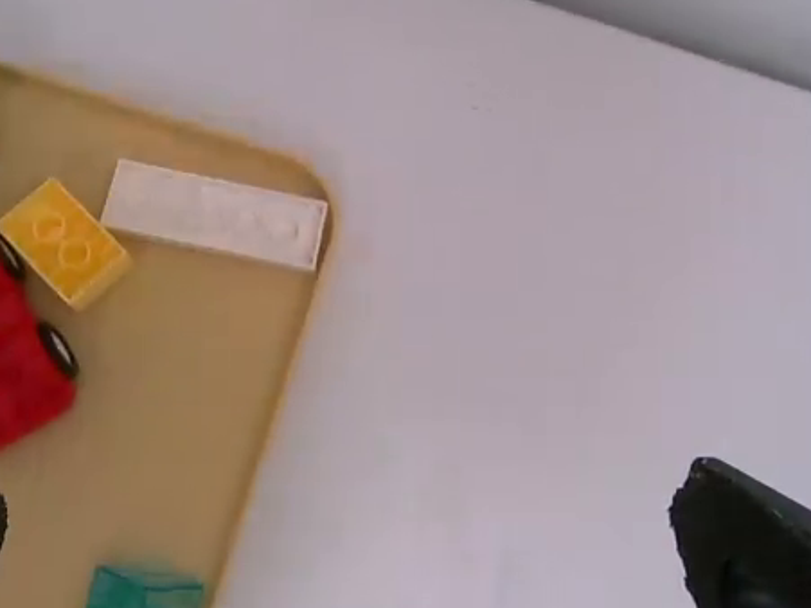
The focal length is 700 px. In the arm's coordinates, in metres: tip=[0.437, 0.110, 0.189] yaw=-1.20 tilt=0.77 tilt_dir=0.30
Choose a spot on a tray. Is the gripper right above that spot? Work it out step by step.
Tray: pixel (200, 378)
Spot straight below the gripper: (301, 478)
Error right in the picture ≈ -0.044 m
Error up in the picture ≈ 0.042 m
Picture right, in the arm's axes = (cos(yaw), sin(yaw)) = (cos(-1.20), sin(-1.20)) = (0.362, -0.932)
Picture up, in the arm's axes = (-sin(yaw), cos(yaw)) = (0.932, 0.362)
Move = error right × picture right + error up × picture up = -0.044 × (0.362, -0.932) + 0.042 × (0.932, 0.362) = (0.023, 0.056) m
Goal = tip + move = (0.437, 0.110) + (0.023, 0.056) = (0.460, 0.166) m
Distance to move = √(0.023² + 0.056²) = 0.061 m
Lined up (within 0.02 m)? 0.061 ≥ 0.02, so no
